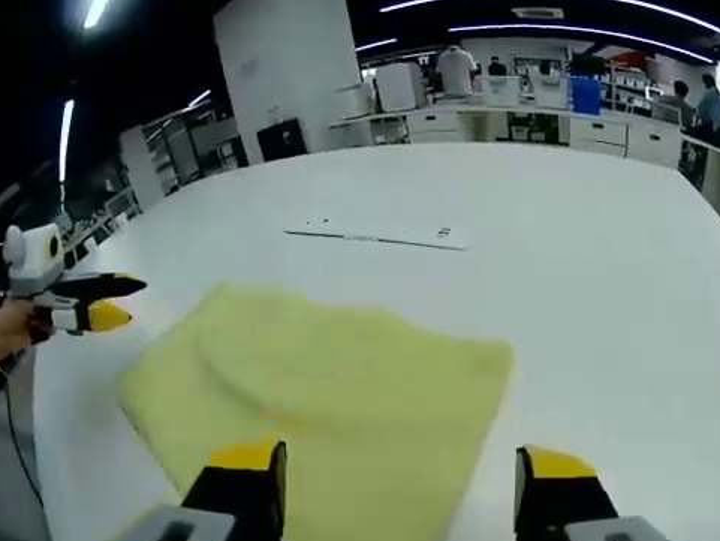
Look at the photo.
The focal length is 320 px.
- distance camera to pixel x=352, y=203: 22.2 inches
- spatial distance the strip at x=379, y=234 to pixel x=163, y=150: 251.0 inches
- estimated depth of the garment at x=334, y=396: 8.4 inches
- 3D dist the garment at x=334, y=396 to pixel x=548, y=400: 5.9 inches
- camera depth of pixel x=469, y=200: 18.4 inches
